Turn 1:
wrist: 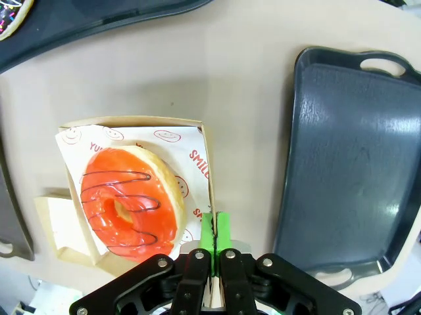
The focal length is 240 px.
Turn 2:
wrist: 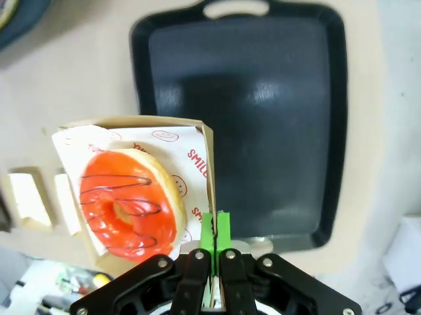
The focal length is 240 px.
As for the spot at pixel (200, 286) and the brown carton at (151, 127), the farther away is the brown carton at (151, 127).
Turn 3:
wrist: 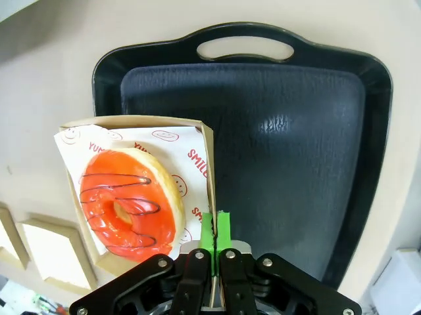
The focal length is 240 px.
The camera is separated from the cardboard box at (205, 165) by 0.141 m.
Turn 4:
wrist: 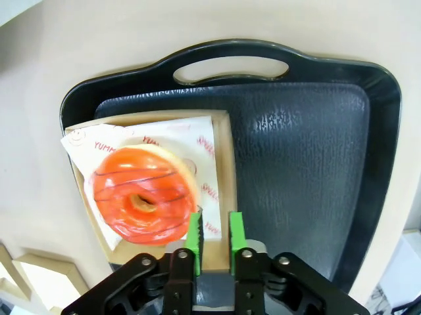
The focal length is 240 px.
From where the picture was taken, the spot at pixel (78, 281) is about 0.277 m away.
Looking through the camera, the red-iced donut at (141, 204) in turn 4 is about 0.167 m away.
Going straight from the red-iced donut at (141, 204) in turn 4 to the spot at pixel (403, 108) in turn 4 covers 0.253 m.
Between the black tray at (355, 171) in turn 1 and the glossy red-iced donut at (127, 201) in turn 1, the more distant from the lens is the black tray.
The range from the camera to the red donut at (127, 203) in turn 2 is 0.138 m.
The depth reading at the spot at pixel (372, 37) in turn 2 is 0.262 m.
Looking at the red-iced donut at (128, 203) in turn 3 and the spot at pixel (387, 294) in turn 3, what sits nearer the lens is the red-iced donut at (128, 203) in turn 3.
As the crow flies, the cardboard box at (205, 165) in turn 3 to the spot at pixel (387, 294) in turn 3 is 1.971 m.
